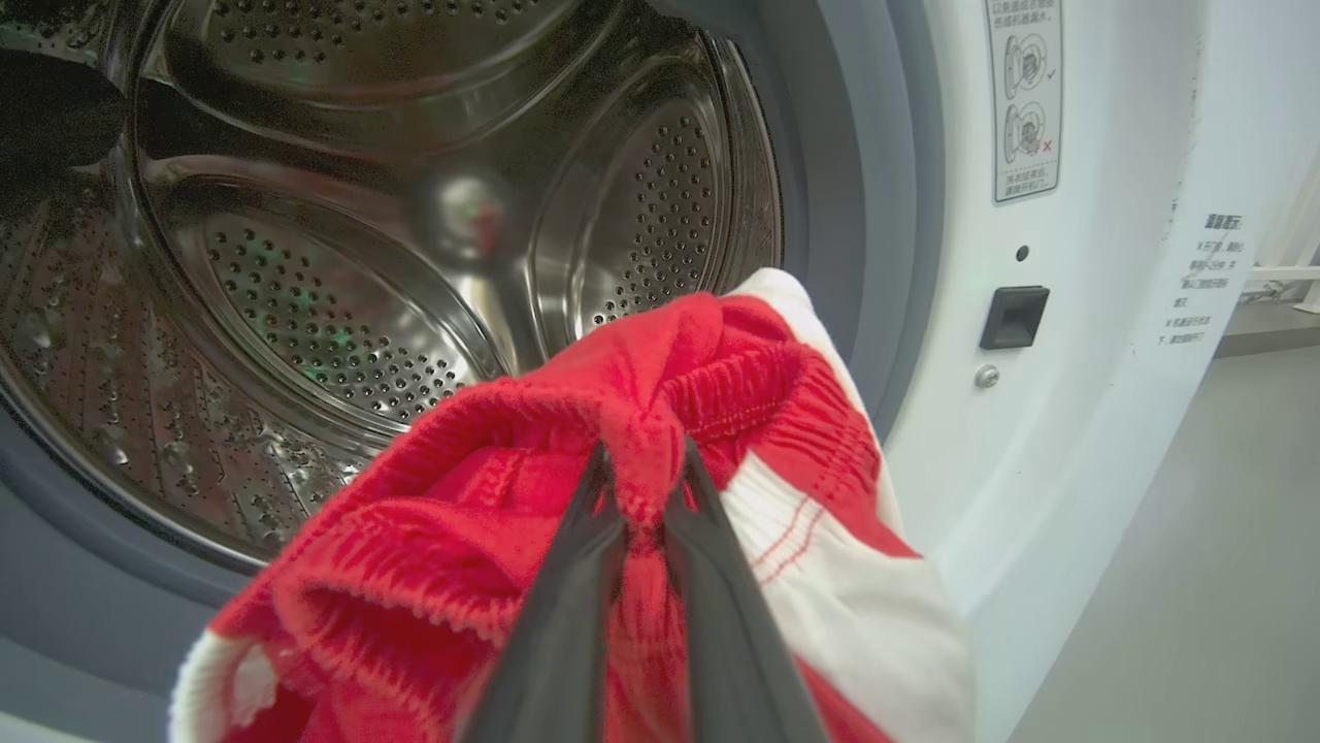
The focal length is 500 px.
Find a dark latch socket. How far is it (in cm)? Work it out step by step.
Pixel: (1013, 316)
Endpoints: (1005, 349), (1023, 285)
Size in the image = sqrt((1023 - 1005)^2 + (349 - 285)^2) = 66 px
Physical size ≈ 2.3 cm
Depth = focal length * physical size / size in the image = 500 * 2.3 / 66 = 17.4 cm
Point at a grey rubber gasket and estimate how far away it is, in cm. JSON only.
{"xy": [857, 205], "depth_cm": 14.4}
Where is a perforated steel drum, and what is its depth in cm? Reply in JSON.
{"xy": [309, 258], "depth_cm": 43.8}
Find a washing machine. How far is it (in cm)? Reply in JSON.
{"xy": [1083, 414], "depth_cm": 18.5}
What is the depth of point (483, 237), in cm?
45.3
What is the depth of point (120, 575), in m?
0.183
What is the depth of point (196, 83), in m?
0.356
